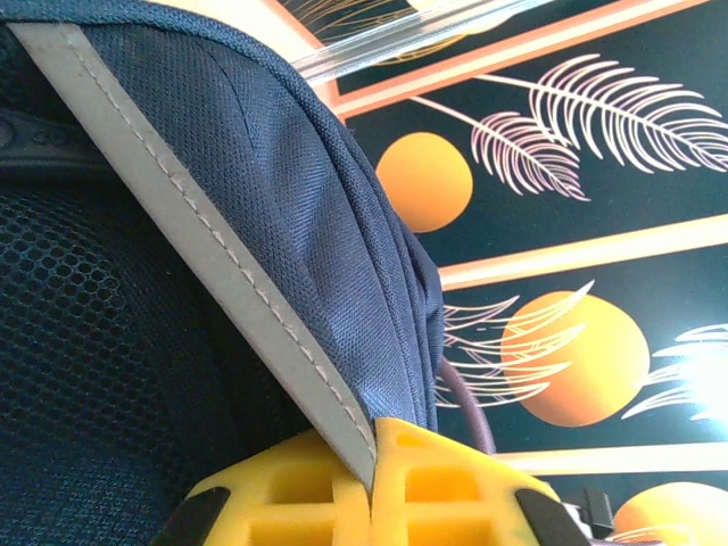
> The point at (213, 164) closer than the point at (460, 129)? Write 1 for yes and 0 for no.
1
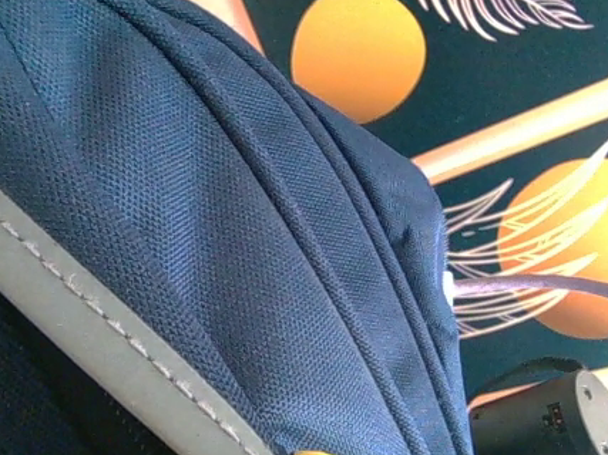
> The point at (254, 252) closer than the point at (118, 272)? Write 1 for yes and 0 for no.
0
